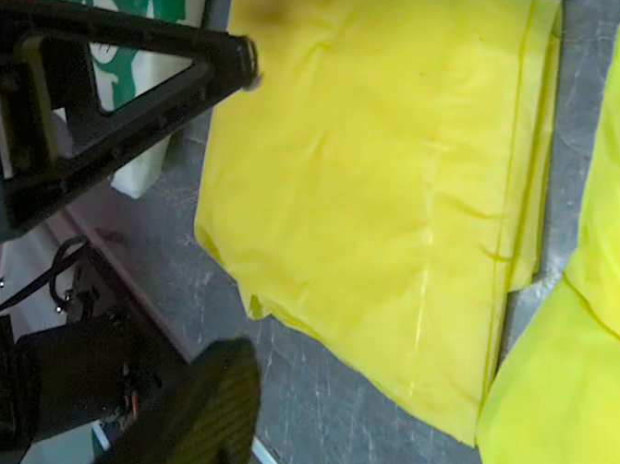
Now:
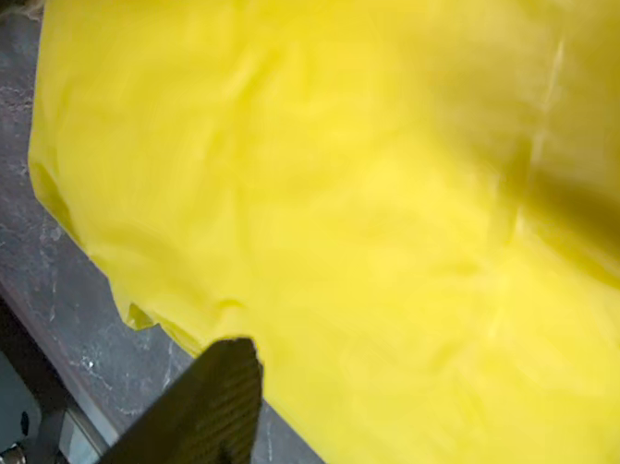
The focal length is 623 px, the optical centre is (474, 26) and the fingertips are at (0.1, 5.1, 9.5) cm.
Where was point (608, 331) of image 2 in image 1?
[476, 243]
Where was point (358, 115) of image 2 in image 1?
[365, 154]
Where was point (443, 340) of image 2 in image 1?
[406, 271]
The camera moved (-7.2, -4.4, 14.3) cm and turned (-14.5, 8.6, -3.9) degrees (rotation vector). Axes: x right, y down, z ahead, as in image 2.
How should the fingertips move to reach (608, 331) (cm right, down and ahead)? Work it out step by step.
Same point in image 1: (476, 243)
Lens distortion: small
Corrected for the turn = (476, 243) rotated by (14.5, -8.6, 3.9) degrees = (375, 75)
Parallax in y = 75 - 331 = -256 px
Pixels from centre = 75 - 26 = 49 px
Depth = (focal length × move down - pixels from centre × move ahead) / parallax = (623 × (-4.4) - 49 × 14.3) / (-256) = (-2741.2 - 700.7) / (-256) = -3441.9 / (-256) = 13.4 cm
Right of the camera ≈ 2.9 cm
Down from the camera ≈ 6.1 cm
Offset = (right, down, depth) - fingertips = (2.9, 6.1, 13.4) - (0.1, 5.1, 9.5) = (2.8, 1.0, 3.9) cm
Between the fingers? no
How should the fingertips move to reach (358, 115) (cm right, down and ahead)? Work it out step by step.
Same point in image 1: (365, 154)
Lens distortion: small
Corrected for the turn = (365, 154) rotated by (14.5, -8.6, 3.9) degrees = (264, -15)
Parallax in y = -15 - 115 = -130 px
Pixels from centre = -15 - 26 = -41 px
Depth = (focal length × move down - pixels from centre × move ahead) / parallax = (623 × (-4.4) - (-41) × 14.3) / (-130) = (-2741.2 - (-586.3)) / (-130) = -2154.9 / (-130) = 16.6 cm
Right of the camera ≈ -3.1 cm
Down from the camera ≈ 2.2 cm
Offset = (right, down, depth) - fingertips = (-3.1, 2.2, 16.6) - (0.1, 5.1, 9.5) = (-3.2, -2.9, 7.1) cm
Between the fingers? no
